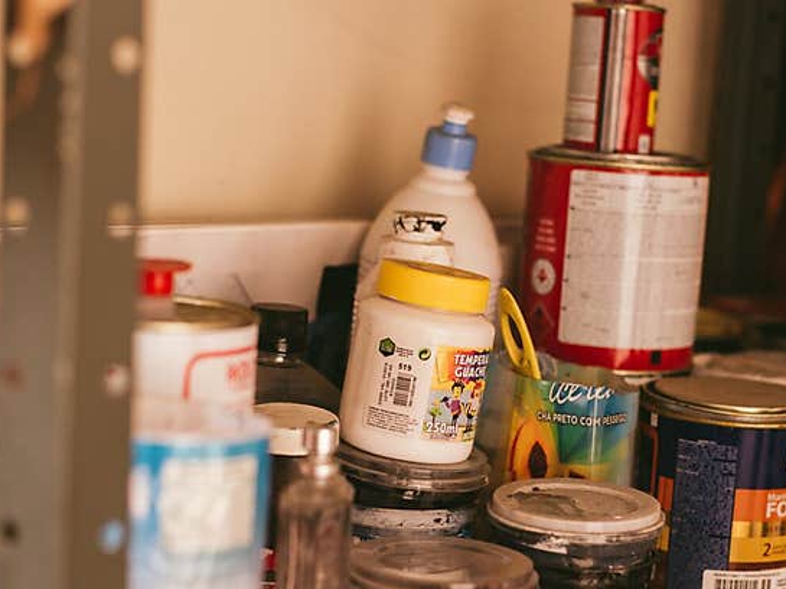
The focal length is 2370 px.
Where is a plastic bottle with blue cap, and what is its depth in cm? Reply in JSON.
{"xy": [446, 201], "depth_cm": 128.4}
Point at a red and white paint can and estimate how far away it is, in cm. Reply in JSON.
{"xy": [613, 259], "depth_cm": 129.6}
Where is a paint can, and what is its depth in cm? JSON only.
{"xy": [731, 503], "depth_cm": 121.1}
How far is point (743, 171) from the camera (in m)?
1.635
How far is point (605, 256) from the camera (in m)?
1.297
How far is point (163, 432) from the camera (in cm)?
93.5
